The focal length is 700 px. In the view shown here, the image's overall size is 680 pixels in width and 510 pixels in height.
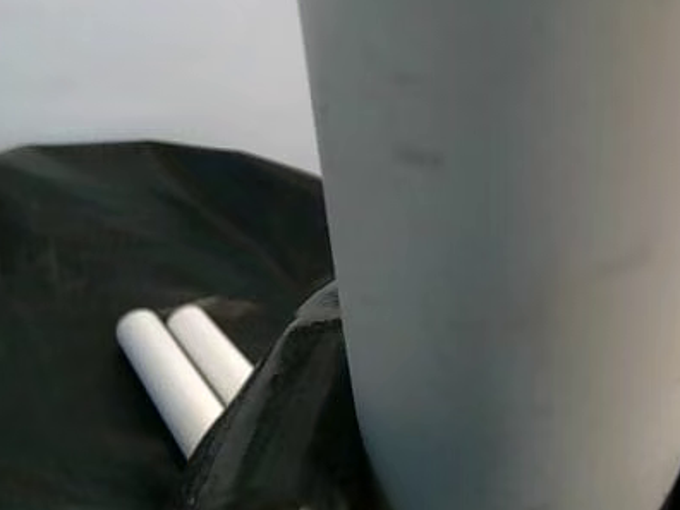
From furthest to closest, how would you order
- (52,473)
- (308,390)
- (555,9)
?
(52,473)
(308,390)
(555,9)

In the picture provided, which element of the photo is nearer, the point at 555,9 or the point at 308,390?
the point at 555,9

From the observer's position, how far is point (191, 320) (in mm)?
459

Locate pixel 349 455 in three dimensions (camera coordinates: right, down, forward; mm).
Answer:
(1, 18, 64)

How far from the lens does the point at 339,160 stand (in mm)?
56

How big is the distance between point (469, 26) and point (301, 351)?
36 millimetres

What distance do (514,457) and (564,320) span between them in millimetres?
13

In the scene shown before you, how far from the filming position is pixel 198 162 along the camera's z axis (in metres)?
0.603

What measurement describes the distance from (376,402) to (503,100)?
0.093 ft

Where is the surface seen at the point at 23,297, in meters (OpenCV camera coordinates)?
(-0.195, 0.026, 0.458)

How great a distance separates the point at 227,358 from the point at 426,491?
1.225 feet

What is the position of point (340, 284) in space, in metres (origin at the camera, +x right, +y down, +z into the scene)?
(0.000, 0.003, 0.061)

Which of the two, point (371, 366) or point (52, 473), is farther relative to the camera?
point (52, 473)

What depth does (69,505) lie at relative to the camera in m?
0.357

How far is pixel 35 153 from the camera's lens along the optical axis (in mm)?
569

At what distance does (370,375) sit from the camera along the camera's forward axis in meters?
0.061

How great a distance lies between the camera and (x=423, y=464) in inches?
2.38

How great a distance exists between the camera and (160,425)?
1.345 feet

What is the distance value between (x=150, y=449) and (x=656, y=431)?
0.373 m

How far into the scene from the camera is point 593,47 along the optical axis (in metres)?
0.047

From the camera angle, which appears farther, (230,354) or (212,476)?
(230,354)

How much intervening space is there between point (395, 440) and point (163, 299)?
443 mm

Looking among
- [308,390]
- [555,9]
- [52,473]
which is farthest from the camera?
[52,473]
